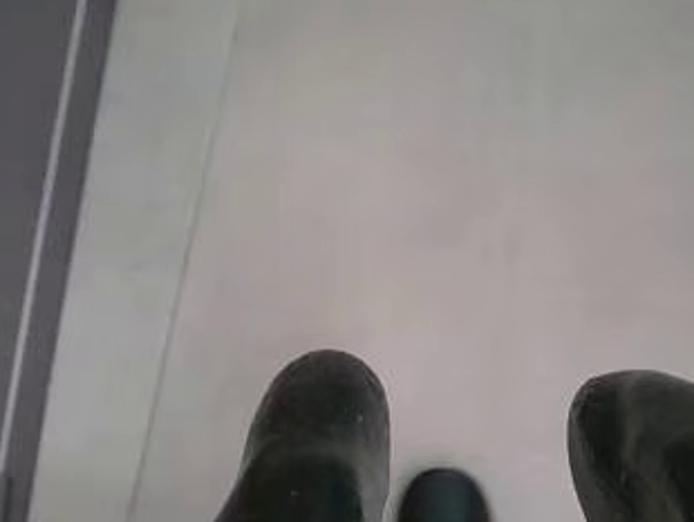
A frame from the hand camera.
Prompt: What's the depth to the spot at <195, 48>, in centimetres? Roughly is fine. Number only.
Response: 73

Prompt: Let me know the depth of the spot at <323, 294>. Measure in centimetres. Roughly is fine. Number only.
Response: 67

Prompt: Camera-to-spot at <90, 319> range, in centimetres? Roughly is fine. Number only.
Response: 71

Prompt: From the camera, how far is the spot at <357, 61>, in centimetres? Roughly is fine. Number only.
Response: 70

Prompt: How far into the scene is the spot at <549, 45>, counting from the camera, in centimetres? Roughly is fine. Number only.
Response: 67

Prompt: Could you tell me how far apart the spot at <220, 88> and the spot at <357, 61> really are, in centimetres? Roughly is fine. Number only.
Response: 11

